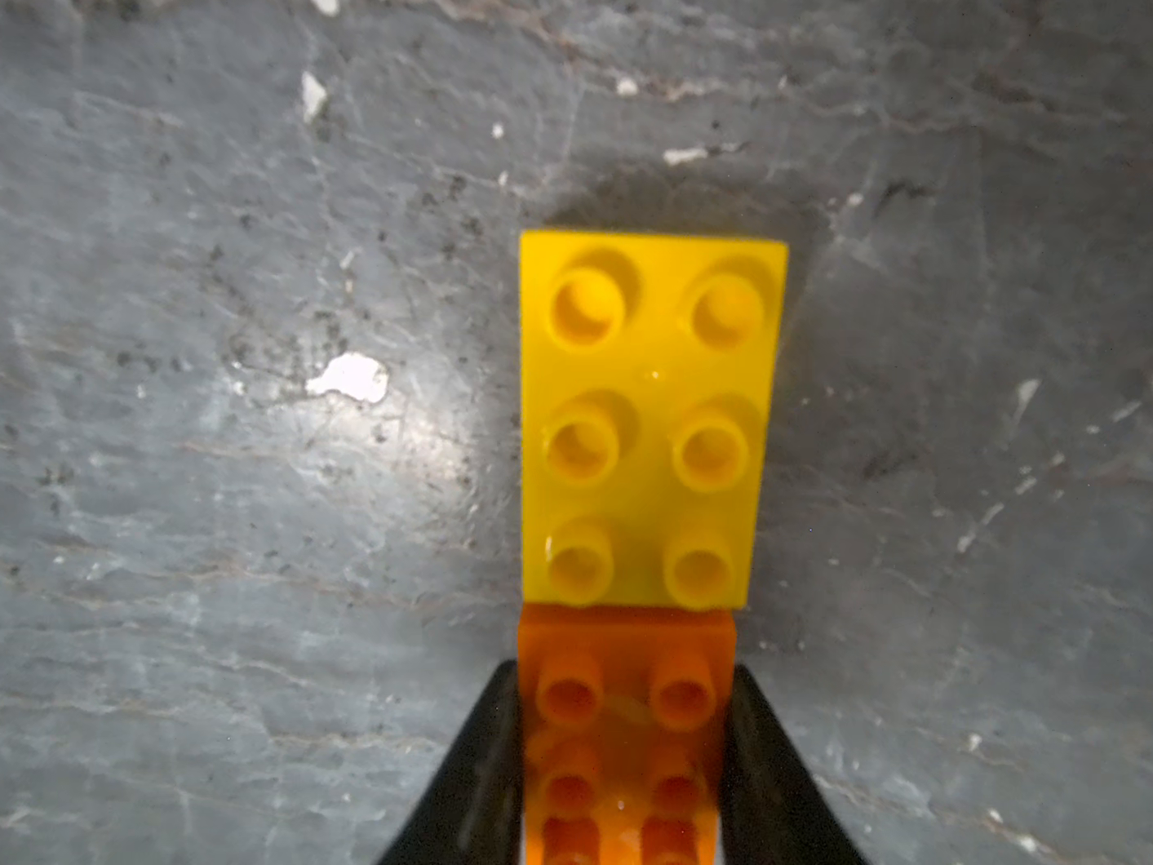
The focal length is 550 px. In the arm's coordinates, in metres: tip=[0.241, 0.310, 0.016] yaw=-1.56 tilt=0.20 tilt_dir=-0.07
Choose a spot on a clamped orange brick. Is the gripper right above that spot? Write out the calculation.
Clamped orange brick: pixel (626, 740)
Going straight down, the gripper lands at: (634, 690)
Offset right in the image ≈ -0.002 m
Offset up in the image ≈ 0.002 m
Image right, in the arm's axes = (cos(yaw), sin(yaw)) = (cos(-1.56), sin(-1.56)) = (0.011, -1.000)
Image up, in the arm's axes = (-sin(yaw), cos(yaw)) = (1.000, 0.011)
Move = offset right × image right + offset up × image up = -0.002 × (0.011, -1.000) + 0.002 × (1.000, 0.011) = (0.002, 0.002) m
New position = tip + move = (0.241, 0.310) + (0.002, 0.002) = (0.243, 0.312) m
Length of the move = √(0.002² + 0.002²) = 0.003 m
Lined up (within 0.02 m)? 0.003 < 0.02, so yes
